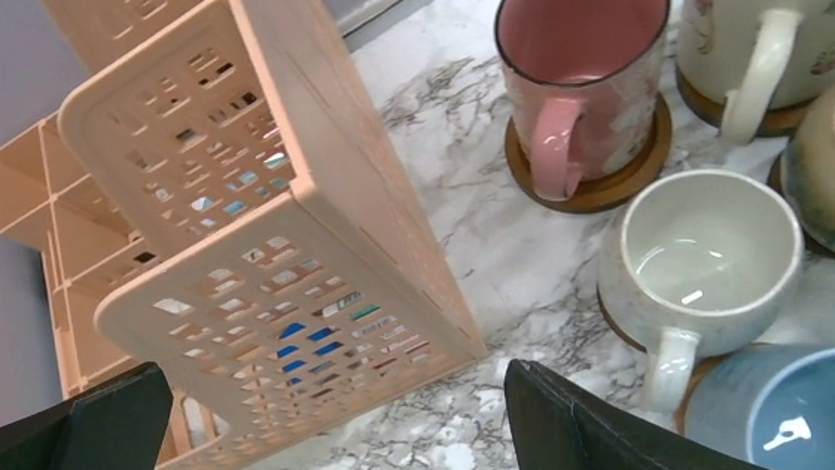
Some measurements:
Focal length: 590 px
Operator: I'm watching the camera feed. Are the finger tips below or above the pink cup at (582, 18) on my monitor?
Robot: Below.
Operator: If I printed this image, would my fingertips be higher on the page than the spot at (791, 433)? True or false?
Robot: True.
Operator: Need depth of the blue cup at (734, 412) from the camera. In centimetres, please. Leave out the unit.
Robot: 26.8
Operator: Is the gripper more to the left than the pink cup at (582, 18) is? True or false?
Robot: True.
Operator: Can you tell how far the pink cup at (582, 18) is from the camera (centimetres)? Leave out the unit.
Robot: 32.9
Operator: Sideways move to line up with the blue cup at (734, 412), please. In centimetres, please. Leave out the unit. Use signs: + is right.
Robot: 17.9
